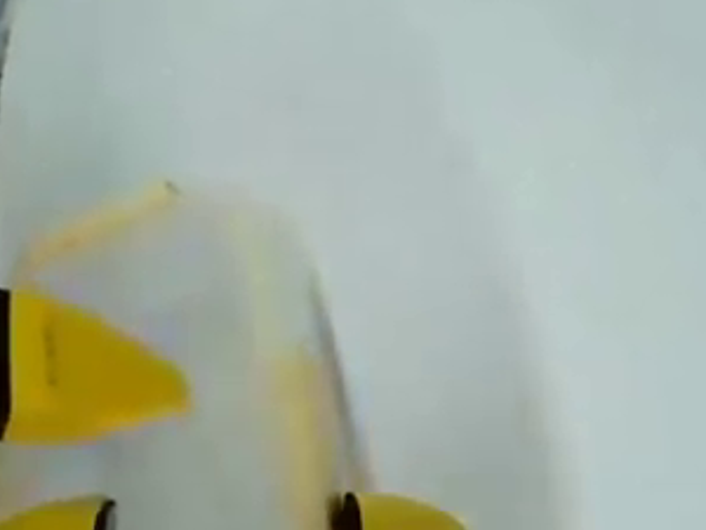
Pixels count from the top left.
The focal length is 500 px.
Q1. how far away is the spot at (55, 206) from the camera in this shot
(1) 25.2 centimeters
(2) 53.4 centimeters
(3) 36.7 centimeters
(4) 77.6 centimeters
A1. 1

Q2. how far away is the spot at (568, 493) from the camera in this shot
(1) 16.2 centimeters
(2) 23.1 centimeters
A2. 1

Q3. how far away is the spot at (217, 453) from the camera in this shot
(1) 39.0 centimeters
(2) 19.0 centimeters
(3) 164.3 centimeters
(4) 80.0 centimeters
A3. 2

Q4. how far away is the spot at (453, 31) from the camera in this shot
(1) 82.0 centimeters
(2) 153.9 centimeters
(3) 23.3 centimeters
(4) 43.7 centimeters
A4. 3

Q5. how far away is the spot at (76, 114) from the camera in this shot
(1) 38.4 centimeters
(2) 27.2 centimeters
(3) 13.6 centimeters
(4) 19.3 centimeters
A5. 2

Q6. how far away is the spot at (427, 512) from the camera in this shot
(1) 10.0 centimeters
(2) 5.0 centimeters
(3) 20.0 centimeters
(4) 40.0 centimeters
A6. 1

